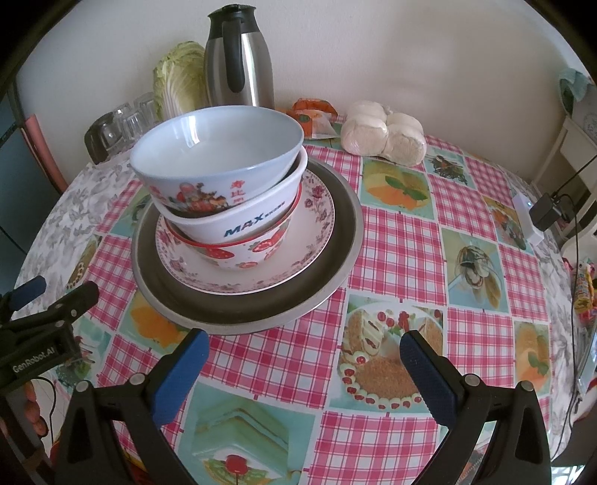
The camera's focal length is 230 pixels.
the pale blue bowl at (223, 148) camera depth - 16.3 cm
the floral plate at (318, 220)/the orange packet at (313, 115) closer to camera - The floral plate
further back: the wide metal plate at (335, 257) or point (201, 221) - The wide metal plate at (335, 257)
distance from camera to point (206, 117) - 14.8 cm
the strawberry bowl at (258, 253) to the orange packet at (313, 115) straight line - 31.4 cm
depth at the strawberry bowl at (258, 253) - 16.9 cm
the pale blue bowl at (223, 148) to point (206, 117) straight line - 3.3 cm
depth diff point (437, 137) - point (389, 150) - 11.9 cm
